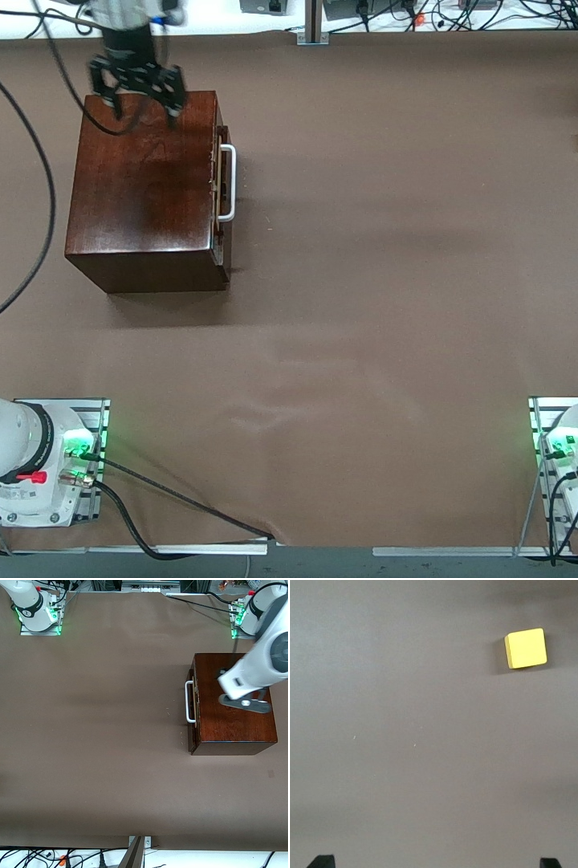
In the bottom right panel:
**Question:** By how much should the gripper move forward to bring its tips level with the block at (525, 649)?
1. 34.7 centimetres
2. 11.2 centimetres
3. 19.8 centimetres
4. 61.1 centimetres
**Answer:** 1

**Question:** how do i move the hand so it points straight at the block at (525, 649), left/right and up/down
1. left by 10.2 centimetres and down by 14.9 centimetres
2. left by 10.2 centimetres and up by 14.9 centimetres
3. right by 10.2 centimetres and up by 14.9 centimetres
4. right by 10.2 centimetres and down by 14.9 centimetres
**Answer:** 3

